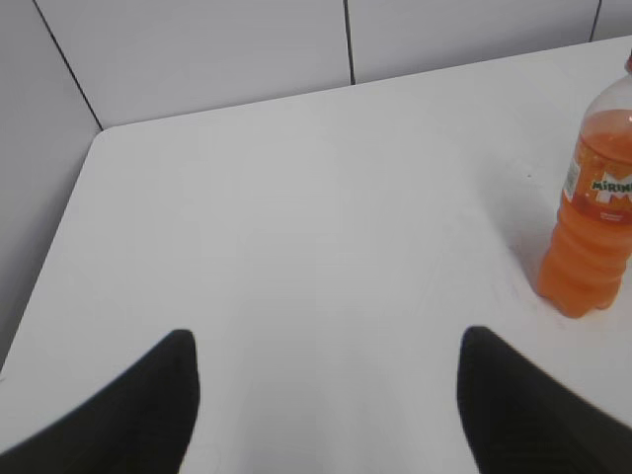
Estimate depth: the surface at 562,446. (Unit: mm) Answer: Approx. 73 millimeters.
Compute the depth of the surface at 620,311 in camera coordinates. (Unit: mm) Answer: Approx. 393 millimeters.
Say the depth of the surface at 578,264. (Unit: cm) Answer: Approx. 36.3 centimeters.
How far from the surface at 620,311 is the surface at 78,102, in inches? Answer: Approx. 27.3 inches.
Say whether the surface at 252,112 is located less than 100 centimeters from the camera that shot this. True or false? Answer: True.
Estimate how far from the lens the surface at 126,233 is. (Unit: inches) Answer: Approx. 21.7 inches.
